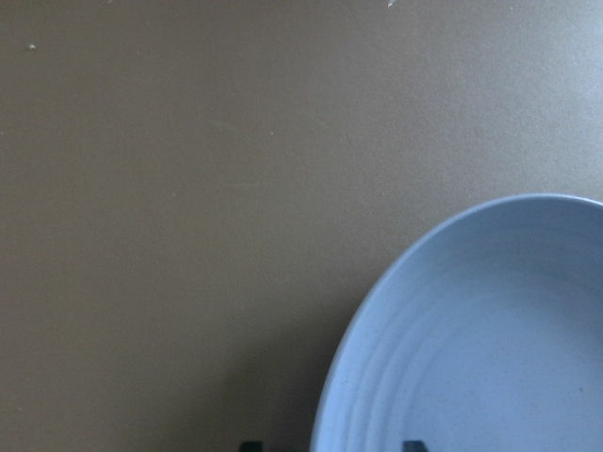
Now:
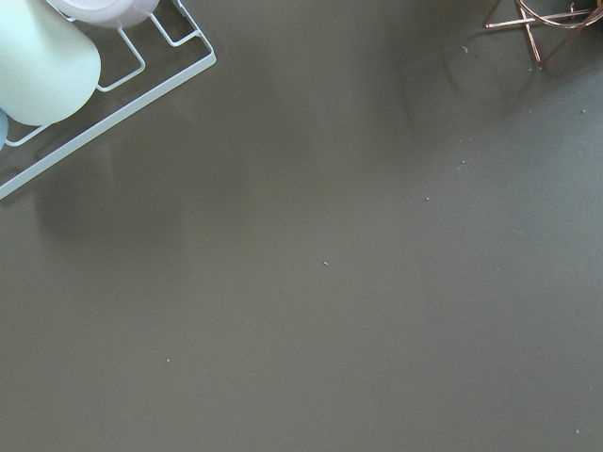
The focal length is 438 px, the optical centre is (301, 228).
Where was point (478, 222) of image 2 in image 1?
[138, 101]
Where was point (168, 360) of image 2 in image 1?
out of view
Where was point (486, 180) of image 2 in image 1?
[166, 26]
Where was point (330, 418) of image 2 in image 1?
out of view
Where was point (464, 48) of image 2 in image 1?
out of view
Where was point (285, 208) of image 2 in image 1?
out of view
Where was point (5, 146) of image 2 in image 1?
out of view
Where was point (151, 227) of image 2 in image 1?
out of view
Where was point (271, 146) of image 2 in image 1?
out of view
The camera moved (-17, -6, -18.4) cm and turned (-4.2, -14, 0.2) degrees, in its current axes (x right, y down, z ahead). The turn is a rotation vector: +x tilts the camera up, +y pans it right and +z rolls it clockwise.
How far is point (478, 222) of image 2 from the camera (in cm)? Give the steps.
Match in image 1: (138, 101)
Lens distortion: small
With the camera's turn undone = (138, 101) rotated by (4.2, 14, -0.2) degrees = (249, 74)
Parallax in x = 249 - 478 = -229 px
Pixels from centre = 249 - 301 = -52 px
Depth = (focal length * move right - pixels from centre * move ahead) / parallax = (438 * (-17) - (-52) * (-18.4)) / (-229) = (-7446 - 956.8) / (-229) = -8402.8 / (-229) = 36.7 cm
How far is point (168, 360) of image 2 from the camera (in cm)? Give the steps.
Match in image 1: out of view, so can't triangulate
Depth by eye ~ 34.9 cm
